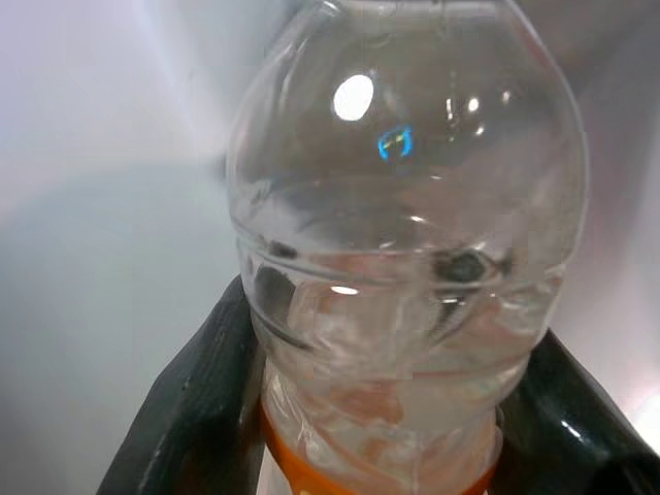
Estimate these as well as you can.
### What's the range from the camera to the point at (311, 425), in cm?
6.7 cm from the camera.

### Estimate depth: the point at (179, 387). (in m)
0.062 m or so.

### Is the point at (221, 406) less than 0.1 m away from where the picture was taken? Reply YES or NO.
YES.

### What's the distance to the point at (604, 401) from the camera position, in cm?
Somewhere near 6.2 cm.

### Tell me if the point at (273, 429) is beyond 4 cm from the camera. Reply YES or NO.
YES.

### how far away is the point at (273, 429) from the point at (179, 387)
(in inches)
roughly 0.7 in

